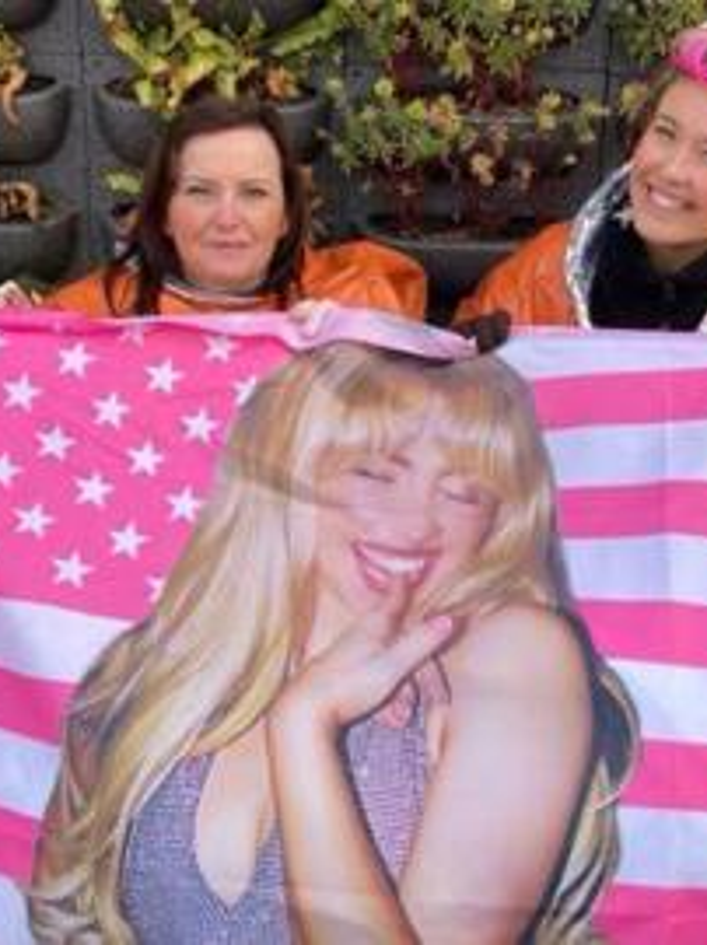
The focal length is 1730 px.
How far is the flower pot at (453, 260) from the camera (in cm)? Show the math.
Endpoints: (373, 231), (534, 230)
Physical size ≈ 36.2 cm
Apparent size = √((534 - 373)² + (231 - 230)²) = 161 px
Distance from the camera = focal length × physical size / apparent size = 1730 × 36.2 / 161 = 389.0 cm
